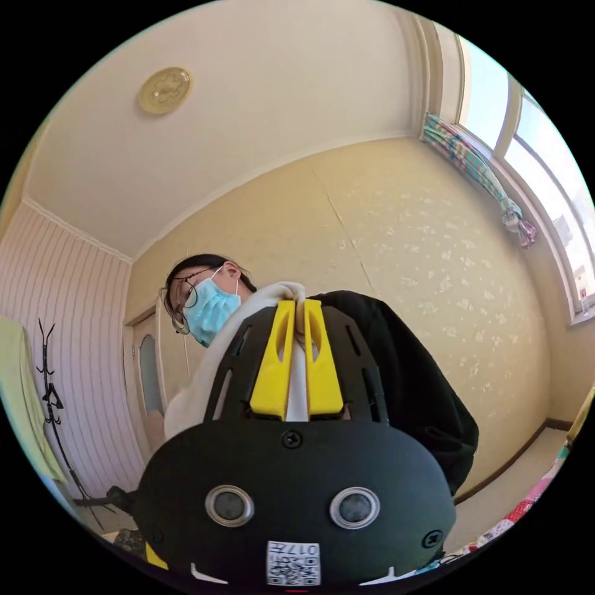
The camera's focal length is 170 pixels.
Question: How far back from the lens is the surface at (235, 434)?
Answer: 0.046 m

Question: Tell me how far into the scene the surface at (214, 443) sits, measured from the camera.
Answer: 0.043 m

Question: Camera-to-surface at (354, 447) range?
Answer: 0.043 m

